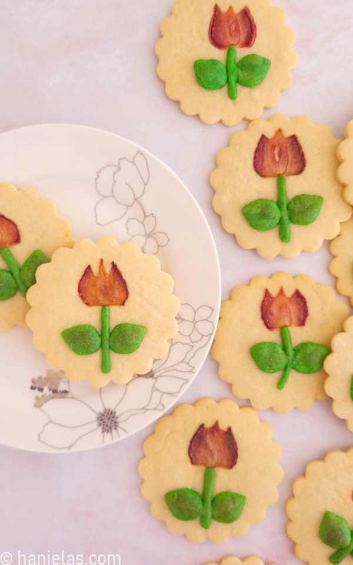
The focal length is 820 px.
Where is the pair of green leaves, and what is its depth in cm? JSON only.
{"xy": [93, 338], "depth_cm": 38.4}
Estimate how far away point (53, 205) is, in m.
0.392
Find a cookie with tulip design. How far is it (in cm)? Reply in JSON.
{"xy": [103, 311], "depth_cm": 38.7}
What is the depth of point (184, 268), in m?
0.400
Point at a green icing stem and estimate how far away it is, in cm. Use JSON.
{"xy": [105, 339], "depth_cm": 38.7}
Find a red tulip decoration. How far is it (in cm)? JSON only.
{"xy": [280, 168], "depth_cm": 40.8}
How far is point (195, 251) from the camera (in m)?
0.398
